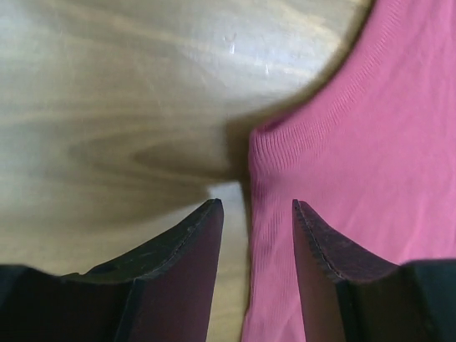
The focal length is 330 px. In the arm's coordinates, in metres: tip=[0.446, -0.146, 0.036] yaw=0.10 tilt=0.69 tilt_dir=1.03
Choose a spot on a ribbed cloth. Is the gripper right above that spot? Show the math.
Ribbed cloth: at (411, 153)
Going straight down, the gripper lands at: (242, 192)
Gap right in the picture ≈ 0.115 m
Gap up in the picture ≈ 0.005 m
Picture right, in the arm's axes = (cos(yaw), sin(yaw)) = (cos(0.10), sin(0.10)) = (0.995, 0.100)
Picture up, in the arm's axes = (-sin(yaw), cos(yaw)) = (-0.100, 0.995)
Move = gap right × picture right + gap up × picture up = 0.115 × (0.995, 0.100) + 0.005 × (-0.100, 0.995) = (0.114, 0.016) m
New position = tip + move = (0.446, -0.146) + (0.114, 0.016) = (0.560, -0.130) m
Distance to move = √(0.114² + 0.016²) = 0.115 m
Lined up (within 0.02 m)? 0.115 ≥ 0.02, so no
